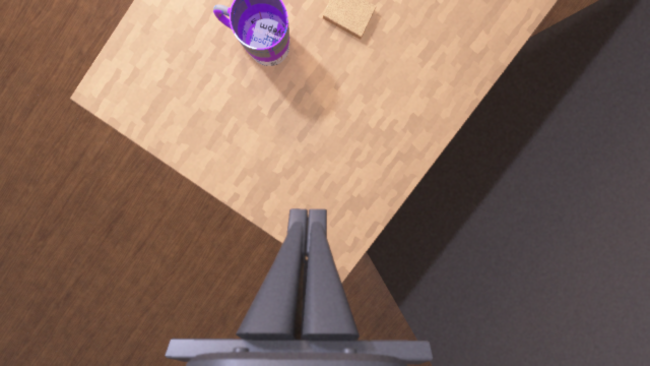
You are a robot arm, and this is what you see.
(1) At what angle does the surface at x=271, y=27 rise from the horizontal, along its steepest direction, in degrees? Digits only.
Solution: 0
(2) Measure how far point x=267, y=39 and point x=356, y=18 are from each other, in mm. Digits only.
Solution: 134
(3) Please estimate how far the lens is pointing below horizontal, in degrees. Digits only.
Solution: 83
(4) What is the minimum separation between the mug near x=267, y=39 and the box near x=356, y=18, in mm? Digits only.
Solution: 56
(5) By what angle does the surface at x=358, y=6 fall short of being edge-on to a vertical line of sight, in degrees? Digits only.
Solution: 90
